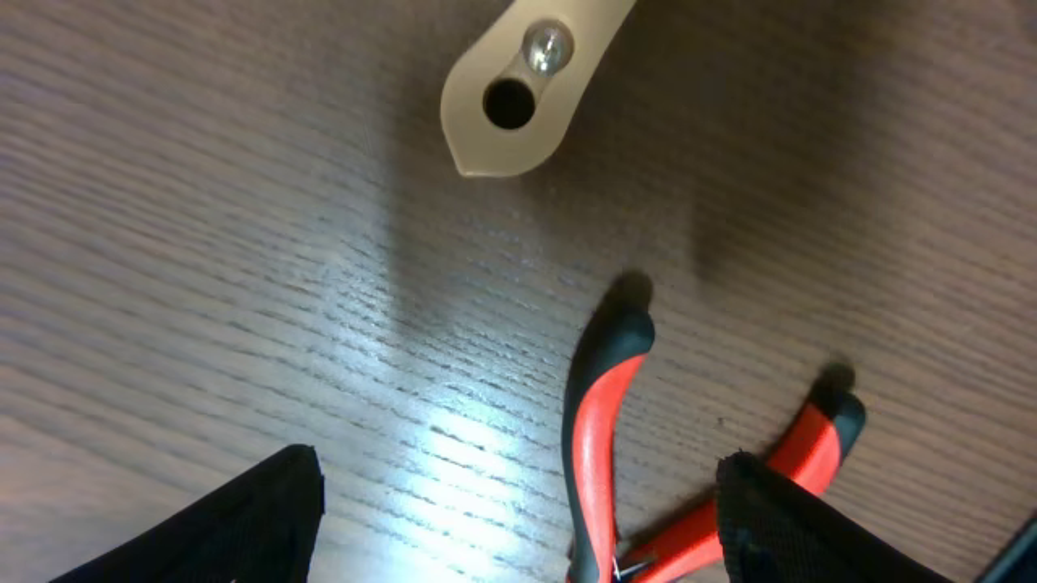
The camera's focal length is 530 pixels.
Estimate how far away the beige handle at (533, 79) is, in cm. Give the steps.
Physical size ≈ 2.2 cm
Edges: (472, 47), (577, 102)
Size in the image = √((577 - 472)² + (102 - 47)²) = 119 px
Distance from the camera = focal length · physical size / size in the image = 530 · 2.2 / 119 = 9.8 cm
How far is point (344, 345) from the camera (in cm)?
13.3
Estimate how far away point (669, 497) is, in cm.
14.7
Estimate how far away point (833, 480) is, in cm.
14.6
